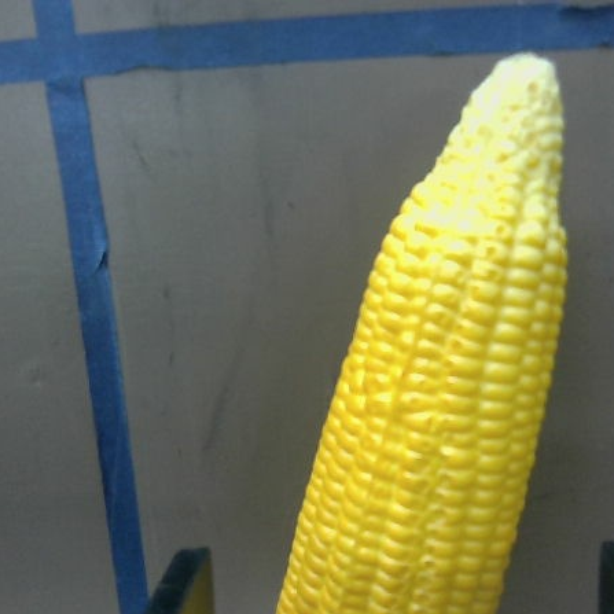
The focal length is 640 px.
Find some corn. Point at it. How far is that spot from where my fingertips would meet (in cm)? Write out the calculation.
Where the fingertips would meet: pixel (400, 560), depth ≈ 16.0 cm
Corn: pixel (410, 514), depth ≈ 12.9 cm
Forward = object depth - fingertip depth = 12.9 - 16.0 = -3.1 cm
Right of the fingertips ≈ 0.0 cm
Down from the fingertips ≈ -2.1 cm
Total distance = sqrt(forward^2 + right^2 + down^2) = sqrt((-3.1)^2 + 0.0^2 + (-2.1)^2) = 3.7 cm
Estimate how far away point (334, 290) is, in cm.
16.3
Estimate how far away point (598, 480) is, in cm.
16.8
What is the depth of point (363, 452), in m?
0.132
